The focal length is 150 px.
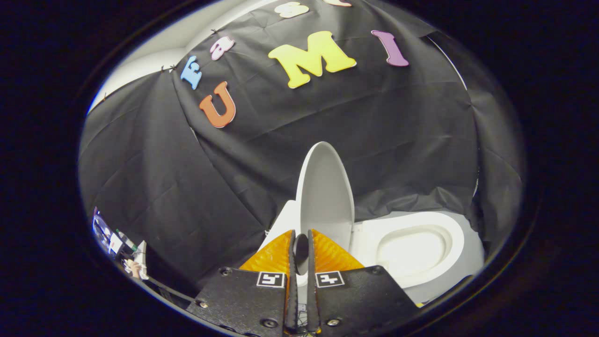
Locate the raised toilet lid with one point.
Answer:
(325, 191)

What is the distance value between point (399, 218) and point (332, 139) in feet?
2.091

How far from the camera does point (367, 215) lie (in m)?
1.153

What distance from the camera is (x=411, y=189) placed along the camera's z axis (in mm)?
954

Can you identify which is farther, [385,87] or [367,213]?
[367,213]

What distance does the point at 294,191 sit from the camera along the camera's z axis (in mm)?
1209

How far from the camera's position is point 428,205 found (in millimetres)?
838

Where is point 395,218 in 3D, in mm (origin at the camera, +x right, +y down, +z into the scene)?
(364, 214, 489)

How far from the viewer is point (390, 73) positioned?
558 mm

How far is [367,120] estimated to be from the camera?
2.543 ft

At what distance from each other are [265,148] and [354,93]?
2.392ft

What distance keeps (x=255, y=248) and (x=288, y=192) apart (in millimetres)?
677

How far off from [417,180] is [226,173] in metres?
1.520

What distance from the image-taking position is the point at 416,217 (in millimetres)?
429

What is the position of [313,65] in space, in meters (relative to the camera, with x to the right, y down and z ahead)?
(0.055, -0.672, 0.633)

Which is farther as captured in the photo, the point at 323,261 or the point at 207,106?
the point at 207,106

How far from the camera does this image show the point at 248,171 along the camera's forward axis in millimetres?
1152

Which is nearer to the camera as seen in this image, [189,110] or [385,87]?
[385,87]
